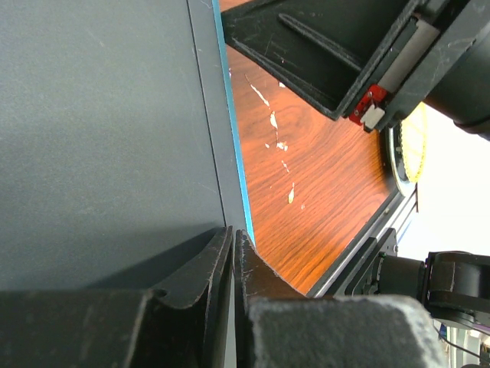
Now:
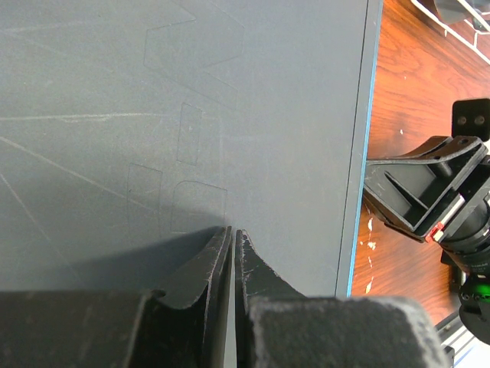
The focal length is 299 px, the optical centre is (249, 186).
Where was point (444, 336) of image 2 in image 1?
[385, 221]
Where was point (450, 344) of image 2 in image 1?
[391, 225]
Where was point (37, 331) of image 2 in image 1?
on the gripper
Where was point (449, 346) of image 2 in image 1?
[390, 227]
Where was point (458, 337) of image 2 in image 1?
[398, 216]
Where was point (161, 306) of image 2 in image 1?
on the gripper
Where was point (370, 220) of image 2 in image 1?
[273, 114]
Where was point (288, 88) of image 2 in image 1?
out of view
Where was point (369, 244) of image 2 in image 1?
[278, 145]
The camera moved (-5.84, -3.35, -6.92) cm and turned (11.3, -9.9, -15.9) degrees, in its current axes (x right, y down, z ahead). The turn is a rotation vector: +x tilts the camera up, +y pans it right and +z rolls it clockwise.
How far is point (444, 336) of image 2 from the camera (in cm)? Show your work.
Same point in image 1: (385, 221)
Lens distortion: small
Without the rotation = (385, 221) rotated by (-11.3, 9.9, 15.9) degrees = (437, 340)
Shift in x = 437 - 444 = -7 px, too small to triangulate
Depth ~ 49.4 cm
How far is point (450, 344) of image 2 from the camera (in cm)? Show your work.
Same point in image 1: (391, 225)
Lens distortion: small
Without the rotation = (391, 225) rotated by (-11.3, 9.9, 15.9) degrees = (444, 348)
Shift in x = 444 - 450 = -6 px, too small to triangulate
Depth ~ 50.9 cm
